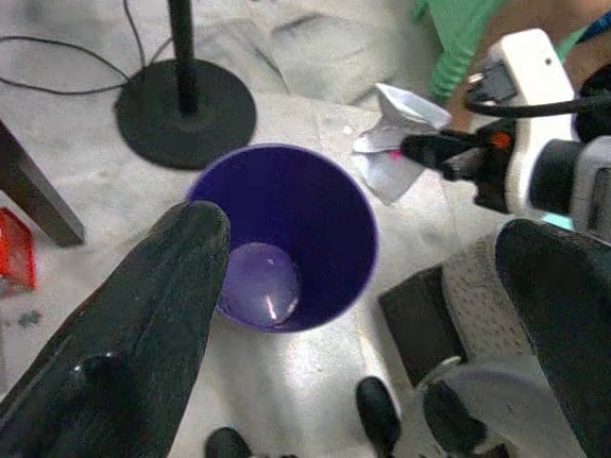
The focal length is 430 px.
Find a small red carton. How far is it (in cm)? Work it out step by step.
Pixel: (12, 239)
Edges: (14, 215), (14, 292)
Apparent size = 292 - 215 = 77 px
Real size: about 12.6 cm
Distance = focal length * real size / apparent size = 430 * 12.6 / 77 = 70.4 cm
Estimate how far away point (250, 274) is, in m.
0.832
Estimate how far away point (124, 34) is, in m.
0.978
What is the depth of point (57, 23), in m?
0.942
